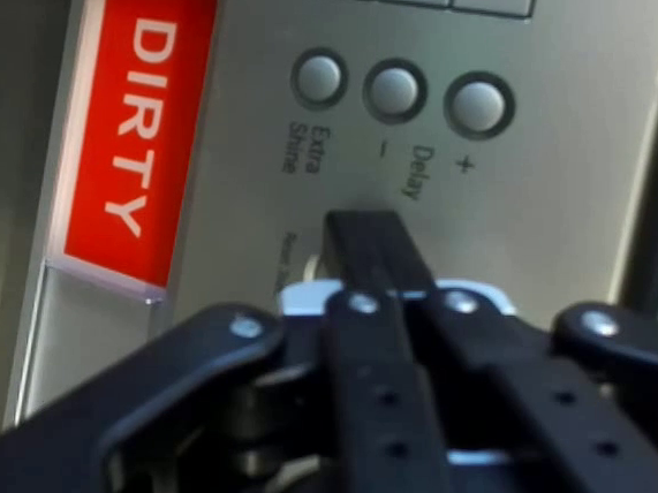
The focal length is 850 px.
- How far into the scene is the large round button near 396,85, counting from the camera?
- Close to 176 millimetres.
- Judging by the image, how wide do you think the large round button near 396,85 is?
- Roughly 12 millimetres.
